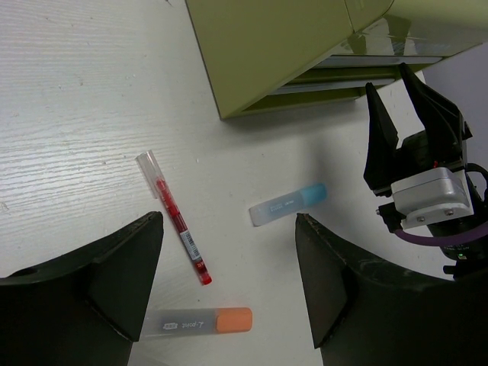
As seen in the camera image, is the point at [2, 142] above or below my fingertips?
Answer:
above
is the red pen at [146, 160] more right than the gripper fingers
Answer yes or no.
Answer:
no
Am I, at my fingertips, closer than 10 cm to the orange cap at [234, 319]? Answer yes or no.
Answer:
no
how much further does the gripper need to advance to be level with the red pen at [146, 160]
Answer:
114 mm
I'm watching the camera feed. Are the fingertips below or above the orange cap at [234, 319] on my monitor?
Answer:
above
